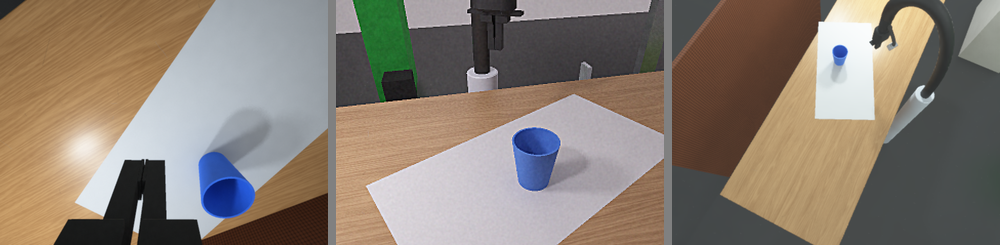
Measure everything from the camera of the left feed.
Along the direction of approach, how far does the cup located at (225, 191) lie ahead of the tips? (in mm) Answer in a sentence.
The remaining forward travel before the fingers are even with the cup located at (225, 191) is 142 mm.
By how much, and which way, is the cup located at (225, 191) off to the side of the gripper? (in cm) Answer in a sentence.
The lateral offset of the cup located at (225, 191) from the gripper fingertips is 11.5 cm right.
